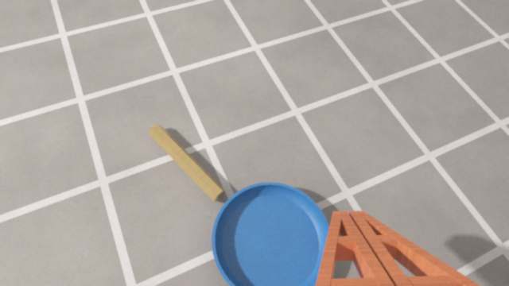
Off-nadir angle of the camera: 30°
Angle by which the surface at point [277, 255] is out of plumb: 90°
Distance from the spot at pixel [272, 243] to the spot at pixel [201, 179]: 4.6cm
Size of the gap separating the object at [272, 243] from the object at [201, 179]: 0.5cm
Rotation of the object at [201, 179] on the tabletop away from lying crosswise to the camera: 45°
